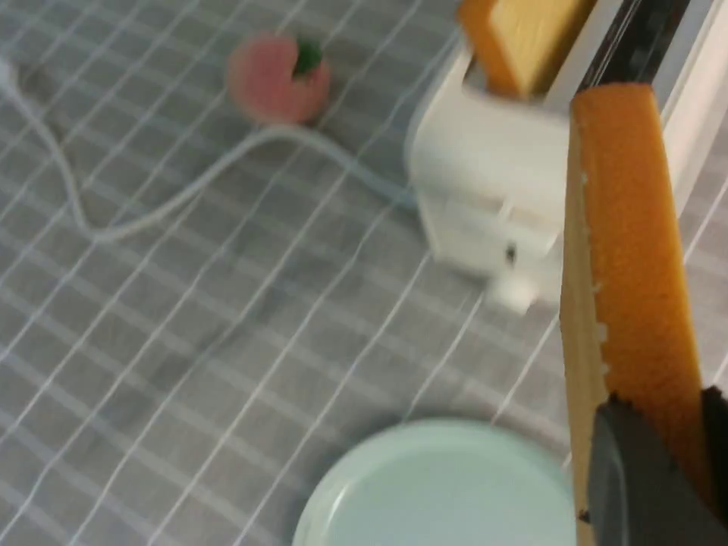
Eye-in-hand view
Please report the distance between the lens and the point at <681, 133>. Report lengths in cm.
30.9 cm.
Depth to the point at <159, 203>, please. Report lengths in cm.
56.1 cm.
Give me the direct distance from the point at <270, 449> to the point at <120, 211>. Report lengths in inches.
9.5 in.
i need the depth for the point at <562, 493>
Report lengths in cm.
39.6 cm.
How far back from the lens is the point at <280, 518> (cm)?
43.5 cm.
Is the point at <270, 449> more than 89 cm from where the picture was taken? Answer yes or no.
No.
